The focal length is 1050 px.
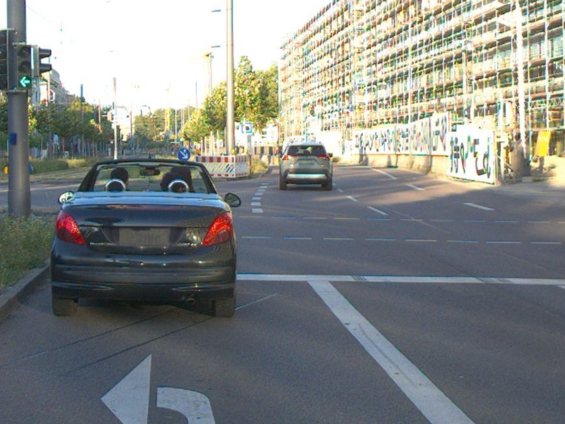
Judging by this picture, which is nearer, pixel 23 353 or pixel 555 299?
pixel 23 353

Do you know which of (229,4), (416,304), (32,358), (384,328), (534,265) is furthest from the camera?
(229,4)

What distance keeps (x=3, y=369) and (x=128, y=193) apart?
109 inches

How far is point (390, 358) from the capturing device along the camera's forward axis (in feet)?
25.4

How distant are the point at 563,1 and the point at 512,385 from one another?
59.0 meters

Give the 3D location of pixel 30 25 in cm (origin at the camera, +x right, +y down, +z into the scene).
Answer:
(-485, -341, 1973)

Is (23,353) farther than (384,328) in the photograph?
No

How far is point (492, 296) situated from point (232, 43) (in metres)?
38.1

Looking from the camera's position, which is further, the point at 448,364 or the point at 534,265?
the point at 534,265

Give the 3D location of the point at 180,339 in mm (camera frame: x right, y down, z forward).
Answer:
(-808, 961, 8324)

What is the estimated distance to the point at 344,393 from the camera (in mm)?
6643

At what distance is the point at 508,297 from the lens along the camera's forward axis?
1118 cm

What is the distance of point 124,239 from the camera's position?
29.3 ft

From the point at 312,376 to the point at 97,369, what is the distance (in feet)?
4.87

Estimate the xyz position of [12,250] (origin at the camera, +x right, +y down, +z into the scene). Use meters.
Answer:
(-3.13, 0.44, 12.00)

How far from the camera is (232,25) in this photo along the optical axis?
48.2 meters

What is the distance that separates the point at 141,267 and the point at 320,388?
8.77 ft

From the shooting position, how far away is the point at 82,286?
29.0 feet

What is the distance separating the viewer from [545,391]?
6.89 m

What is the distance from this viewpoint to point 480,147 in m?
44.7

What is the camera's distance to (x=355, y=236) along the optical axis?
1819 centimetres

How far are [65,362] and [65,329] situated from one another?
4.92ft

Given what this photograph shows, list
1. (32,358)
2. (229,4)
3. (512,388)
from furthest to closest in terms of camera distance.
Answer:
(229,4) → (32,358) → (512,388)
